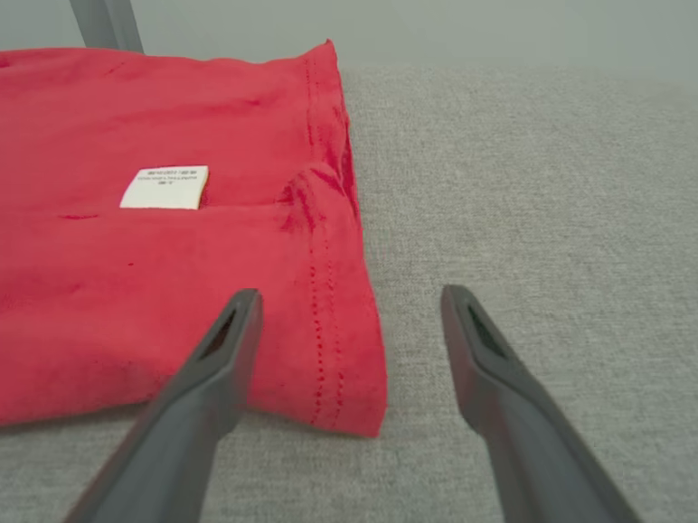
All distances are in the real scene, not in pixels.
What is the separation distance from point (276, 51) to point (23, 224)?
515 mm

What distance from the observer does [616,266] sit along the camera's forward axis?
17.6cm

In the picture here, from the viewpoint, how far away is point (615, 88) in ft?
0.99

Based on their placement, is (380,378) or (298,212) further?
(298,212)

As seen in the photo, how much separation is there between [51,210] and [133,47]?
51.6 cm

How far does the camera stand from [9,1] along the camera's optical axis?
51.6 cm

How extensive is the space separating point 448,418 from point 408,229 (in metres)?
0.08

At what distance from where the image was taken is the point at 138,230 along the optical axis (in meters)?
0.14

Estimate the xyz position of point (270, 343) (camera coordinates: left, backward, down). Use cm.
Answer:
(2.1, -11.8, 2.2)

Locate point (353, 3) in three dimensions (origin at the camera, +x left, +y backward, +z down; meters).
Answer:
(-0.005, -0.552, -0.320)

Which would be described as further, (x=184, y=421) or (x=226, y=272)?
(x=226, y=272)

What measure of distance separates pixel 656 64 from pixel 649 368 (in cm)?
69.1

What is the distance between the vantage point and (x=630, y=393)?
0.14m

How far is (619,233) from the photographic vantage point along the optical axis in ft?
0.62

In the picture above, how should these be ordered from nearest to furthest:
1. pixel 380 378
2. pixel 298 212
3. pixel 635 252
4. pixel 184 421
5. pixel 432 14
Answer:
pixel 184 421 → pixel 380 378 → pixel 298 212 → pixel 635 252 → pixel 432 14

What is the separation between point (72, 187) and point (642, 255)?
228mm

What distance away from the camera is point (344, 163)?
194 millimetres

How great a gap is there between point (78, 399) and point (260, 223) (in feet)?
0.24

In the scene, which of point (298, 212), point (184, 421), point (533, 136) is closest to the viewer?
point (184, 421)

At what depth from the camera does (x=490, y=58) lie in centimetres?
62.0

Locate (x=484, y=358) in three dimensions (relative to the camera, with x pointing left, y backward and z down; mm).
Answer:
(-25, -84, 18)

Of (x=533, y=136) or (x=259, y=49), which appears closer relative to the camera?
(x=533, y=136)

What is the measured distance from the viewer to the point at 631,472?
12.2cm
